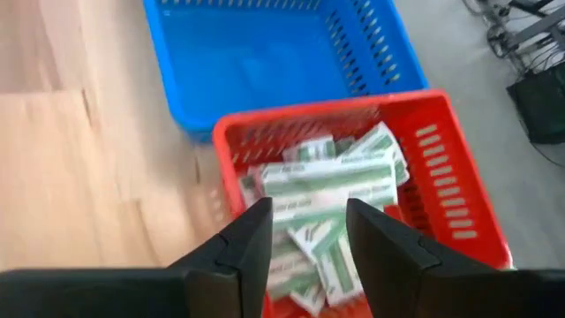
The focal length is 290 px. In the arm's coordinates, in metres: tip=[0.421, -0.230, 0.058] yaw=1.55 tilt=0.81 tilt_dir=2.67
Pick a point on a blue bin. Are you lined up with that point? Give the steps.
Blue bin: pixel (264, 61)
Going straight down, the gripper lands at: (251, 227)
Gap right in the image ≈ 0.002 m
Gap up in the image ≈ 0.114 m
Image right, in the arm's axes = (cos(yaw), sin(yaw)) = (cos(1.55), sin(1.55)) = (0.021, 1.000)
Image up, in the arm's axes = (-sin(yaw), cos(yaw)) = (-1.000, 0.021)
Move = gap right × image right + gap up × image up = 0.002 × (0.021, 1.000) + 0.114 × (-1.000, 0.021) = (-0.114, 0.004) m
New position = tip + move = (0.421, -0.230) + (-0.114, 0.004) = (0.307, -0.226) m
Length of the move = √((-0.114)² + 0.004²) = 0.114 m
Lined up (within 0.02 m)? 0.114 ≥ 0.02, so no
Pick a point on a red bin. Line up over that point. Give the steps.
Red bin: pixel (459, 191)
Going straight down, the gripper lands at: (251, 227)
Gap right in the image ≈ 0.122 m
Gap up in the image ≈ 0.025 m
Image right, in the arm's axes = (cos(yaw), sin(yaw)) = (cos(1.55), sin(1.55)) = (0.021, 1.000)
Image up, in the arm's axes = (-sin(yaw), cos(yaw)) = (-1.000, 0.021)
Move = gap right × image right + gap up × image up = 0.122 × (0.021, 1.000) + 0.025 × (-1.000, 0.021) = (-0.022, 0.123) m
New position = tip + move = (0.421, -0.230) + (-0.022, 0.123) = (0.399, -0.107) m
Length of the move = √((-0.022)² + 0.123²) = 0.125 m
Already lined up (within 0.02 m)? 0.125 ≥ 0.02, so no
